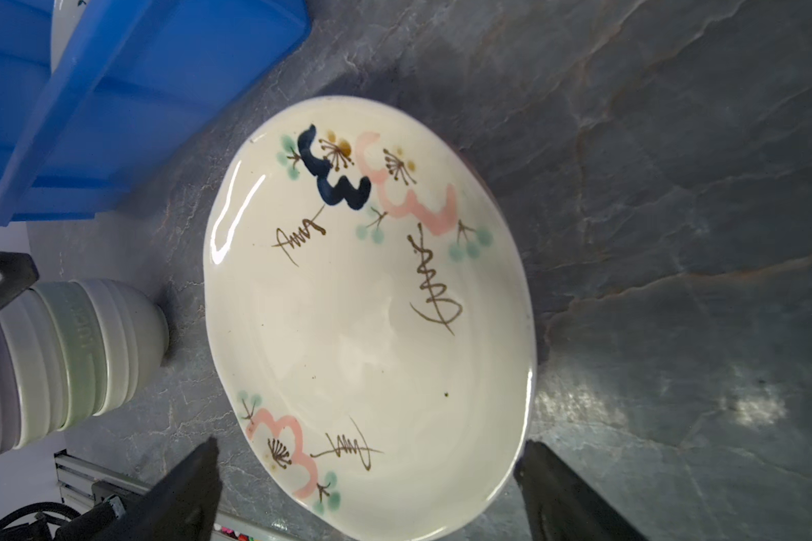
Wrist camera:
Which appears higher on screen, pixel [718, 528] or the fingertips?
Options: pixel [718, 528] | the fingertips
the fingertips
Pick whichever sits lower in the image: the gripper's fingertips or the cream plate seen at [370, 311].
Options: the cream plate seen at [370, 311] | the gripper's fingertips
the gripper's fingertips
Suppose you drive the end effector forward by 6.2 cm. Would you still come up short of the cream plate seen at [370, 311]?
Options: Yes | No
Yes
